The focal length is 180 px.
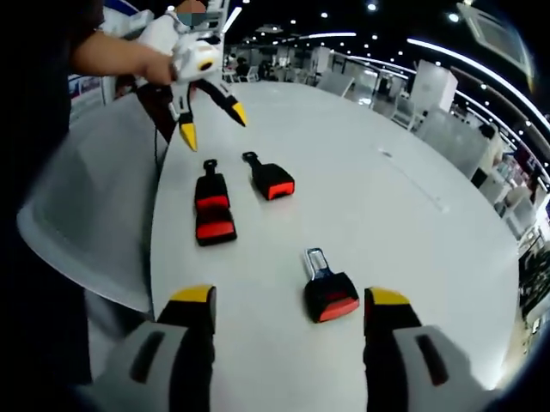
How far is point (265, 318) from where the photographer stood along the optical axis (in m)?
0.164

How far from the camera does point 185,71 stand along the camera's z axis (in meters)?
0.193

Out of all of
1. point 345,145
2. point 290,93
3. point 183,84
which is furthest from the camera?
point 290,93

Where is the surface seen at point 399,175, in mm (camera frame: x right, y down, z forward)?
(314, -92, 406)

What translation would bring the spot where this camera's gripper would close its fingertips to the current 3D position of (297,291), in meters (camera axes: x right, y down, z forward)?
(0.014, 0.030, 0.064)

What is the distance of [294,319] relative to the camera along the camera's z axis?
0.166 meters

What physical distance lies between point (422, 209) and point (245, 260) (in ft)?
1.246

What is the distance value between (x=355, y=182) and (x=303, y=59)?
5.228 m

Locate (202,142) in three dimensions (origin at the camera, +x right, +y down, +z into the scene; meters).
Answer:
(-0.205, -0.174, 0.417)

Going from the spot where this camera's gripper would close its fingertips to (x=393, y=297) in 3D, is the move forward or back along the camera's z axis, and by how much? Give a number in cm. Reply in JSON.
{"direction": "back", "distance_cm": 4.5}

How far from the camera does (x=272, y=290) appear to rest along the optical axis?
0.188 meters

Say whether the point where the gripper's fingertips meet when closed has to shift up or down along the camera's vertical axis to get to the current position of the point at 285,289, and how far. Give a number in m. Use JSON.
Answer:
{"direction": "down", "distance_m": 0.027}

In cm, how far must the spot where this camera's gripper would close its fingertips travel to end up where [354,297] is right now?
8.1

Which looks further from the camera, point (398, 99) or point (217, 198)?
point (398, 99)

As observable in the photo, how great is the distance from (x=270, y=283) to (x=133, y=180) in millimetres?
286

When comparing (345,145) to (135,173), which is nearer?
(135,173)

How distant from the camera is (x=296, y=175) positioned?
34.3cm

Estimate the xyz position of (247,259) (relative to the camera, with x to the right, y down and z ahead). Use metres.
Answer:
(-0.040, 0.060, 0.212)

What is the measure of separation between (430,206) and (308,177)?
0.314m

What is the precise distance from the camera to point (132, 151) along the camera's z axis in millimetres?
248

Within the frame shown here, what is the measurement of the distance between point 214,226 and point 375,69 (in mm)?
5374

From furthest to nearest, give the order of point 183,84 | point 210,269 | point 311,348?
1. point 183,84
2. point 210,269
3. point 311,348

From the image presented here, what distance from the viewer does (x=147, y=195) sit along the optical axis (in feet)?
0.911

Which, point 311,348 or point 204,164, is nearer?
point 311,348

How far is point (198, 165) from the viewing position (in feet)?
1.125

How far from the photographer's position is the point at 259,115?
608 mm

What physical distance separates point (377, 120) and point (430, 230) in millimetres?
809
